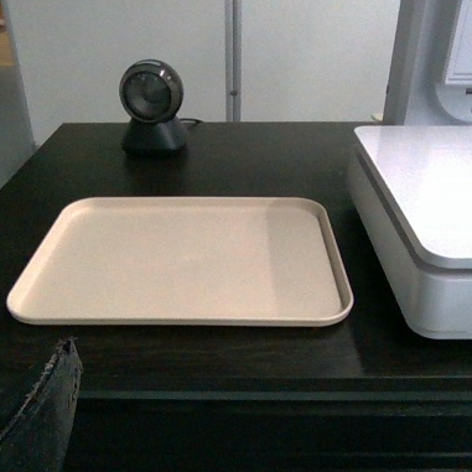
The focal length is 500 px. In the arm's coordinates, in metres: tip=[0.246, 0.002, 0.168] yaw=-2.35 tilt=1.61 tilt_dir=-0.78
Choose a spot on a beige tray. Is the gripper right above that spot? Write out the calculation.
Beige tray: pixel (118, 260)
Going straight down, the gripper lands: below the picture
Error right in the picture ≈ -0.118 m
Error up in the picture ≈ 0.350 m
Picture right, in the arm's axes = (cos(yaw), sin(yaw)) = (cos(-2.35), sin(-2.35)) = (-0.703, -0.711)
Picture up, in the arm's axes = (-sin(yaw), cos(yaw)) = (0.711, -0.703)
Move = error right * picture right + error up * picture up = -0.118 * (-0.703, -0.711) + 0.350 * (0.711, -0.703) = (0.332, -0.162) m
Goal = tip + move = (0.246, 0.002) + (0.332, -0.162) = (0.578, -0.160) m
Length of the move = sqrt(0.332^2 + (-0.162)^2) = 0.369 m
Lined up (within 0.02 m)? 0.369 >= 0.02, so no
